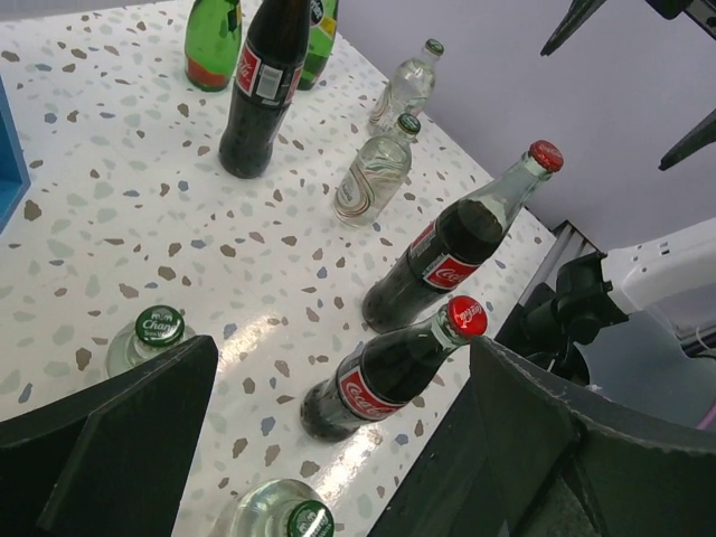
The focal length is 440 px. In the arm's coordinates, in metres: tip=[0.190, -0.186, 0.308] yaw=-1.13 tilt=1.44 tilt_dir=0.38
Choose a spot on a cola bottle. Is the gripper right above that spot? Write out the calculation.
Cola bottle: pixel (272, 56)
Spot straight below the gripper: (218, 475)
Offset right in the picture ≈ -0.032 m (measured parallel to the ground, though from here the point appears right of the landing spot)
Offset up in the picture ≈ 0.341 m
Picture right, in the arm's axes = (cos(yaw), sin(yaw)) = (cos(-1.13), sin(-1.13)) = (0.427, -0.904)
Picture up, in the arm's axes = (-sin(yaw), cos(yaw)) = (0.904, 0.427)
Move = offset right * picture right + offset up * picture up = -0.032 * (0.427, -0.904) + 0.341 * (0.904, 0.427) = (0.295, 0.175) m
New position = tip + move = (0.190, -0.186) + (0.295, 0.175) = (0.485, -0.011) m
Length of the move = sqrt(0.295^2 + 0.175^2) = 0.343 m
Lined up (within 0.02 m)? 0.343 >= 0.02, so no
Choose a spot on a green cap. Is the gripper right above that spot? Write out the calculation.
Green cap: pixel (160, 323)
Spot straight below the gripper: (218, 475)
Offset right in the picture ≈ -0.066 m
Offset up in the picture ≈ 0.055 m
Picture right, in the arm's axes = (cos(yaw), sin(yaw)) = (cos(-1.13), sin(-1.13)) = (0.427, -0.904)
Picture up, in the arm's axes = (-sin(yaw), cos(yaw)) = (0.904, 0.427)
Move = offset right * picture right + offset up * picture up = -0.066 * (0.427, -0.904) + 0.055 * (0.904, 0.427) = (0.022, 0.083) m
New position = tip + move = (0.190, -0.186) + (0.022, 0.083) = (0.212, -0.103) m
Length of the move = sqrt(0.022^2 + 0.083^2) = 0.086 m
Lined up (within 0.02 m)? 0.086 >= 0.02, so no
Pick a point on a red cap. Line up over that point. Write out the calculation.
Red cap: pixel (543, 150)
Spot straight below the gripper: (218, 475)
Offset right in the picture ≈ 0.162 m
Offset up in the picture ≈ 0.188 m
Picture right, in the arm's axes = (cos(yaw), sin(yaw)) = (cos(-1.13), sin(-1.13)) = (0.427, -0.904)
Picture up, in the arm's axes = (-sin(yaw), cos(yaw)) = (0.904, 0.427)
Move = offset right * picture right + offset up * picture up = 0.162 * (0.427, -0.904) + 0.188 * (0.904, 0.427) = (0.239, -0.066) m
New position = tip + move = (0.190, -0.186) + (0.239, -0.066) = (0.429, -0.252) m
Length of the move = sqrt(0.239^2 + (-0.066)^2) = 0.248 m
Lined up before the move (within 0.02 m)? 0.248 >= 0.02, so no
